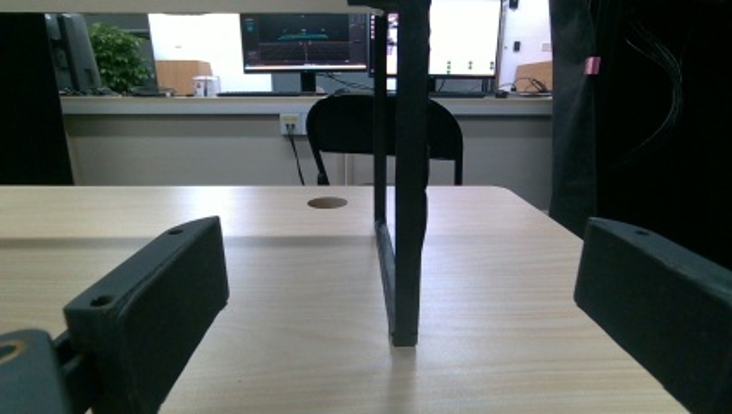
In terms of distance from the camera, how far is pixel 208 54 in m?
3.846

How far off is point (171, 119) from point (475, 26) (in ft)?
4.563

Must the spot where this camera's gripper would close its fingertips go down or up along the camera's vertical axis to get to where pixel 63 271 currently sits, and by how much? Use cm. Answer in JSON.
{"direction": "down", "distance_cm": 4.6}

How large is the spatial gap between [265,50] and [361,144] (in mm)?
1076

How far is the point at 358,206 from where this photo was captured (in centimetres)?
47.0

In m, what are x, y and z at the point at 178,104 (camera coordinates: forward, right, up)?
(1.506, -0.749, 0.413)

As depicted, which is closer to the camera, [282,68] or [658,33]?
[658,33]

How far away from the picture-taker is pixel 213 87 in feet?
5.591

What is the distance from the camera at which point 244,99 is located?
1.522 meters

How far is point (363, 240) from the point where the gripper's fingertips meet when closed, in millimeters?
254

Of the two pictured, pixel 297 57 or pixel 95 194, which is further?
pixel 297 57

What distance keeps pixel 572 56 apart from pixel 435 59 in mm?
665

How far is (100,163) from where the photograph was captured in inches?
61.81

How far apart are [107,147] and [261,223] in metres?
1.513

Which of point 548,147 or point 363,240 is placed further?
point 548,147

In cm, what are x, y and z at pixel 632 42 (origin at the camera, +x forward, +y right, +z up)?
(116.2, 83.4, 51.4)

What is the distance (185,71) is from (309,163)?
9.818 feet

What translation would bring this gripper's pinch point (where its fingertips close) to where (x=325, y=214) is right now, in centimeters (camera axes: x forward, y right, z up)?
(32.9, -5.5, -0.3)

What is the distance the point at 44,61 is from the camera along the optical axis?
1.215 m

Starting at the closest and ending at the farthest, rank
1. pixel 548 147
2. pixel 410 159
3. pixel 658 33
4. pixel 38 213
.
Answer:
pixel 410 159 < pixel 38 213 < pixel 658 33 < pixel 548 147

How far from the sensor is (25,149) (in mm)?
1221

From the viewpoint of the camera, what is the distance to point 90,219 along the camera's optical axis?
0.424 m

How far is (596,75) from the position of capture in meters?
1.172

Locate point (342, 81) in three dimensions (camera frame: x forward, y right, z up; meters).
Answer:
(1.964, -0.116, 0.653)

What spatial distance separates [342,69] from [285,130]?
1.645 feet

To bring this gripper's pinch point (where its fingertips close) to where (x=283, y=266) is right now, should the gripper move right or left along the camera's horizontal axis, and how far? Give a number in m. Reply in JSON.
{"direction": "left", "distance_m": 0.076}

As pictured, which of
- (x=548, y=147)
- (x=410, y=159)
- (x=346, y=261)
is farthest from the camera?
(x=548, y=147)
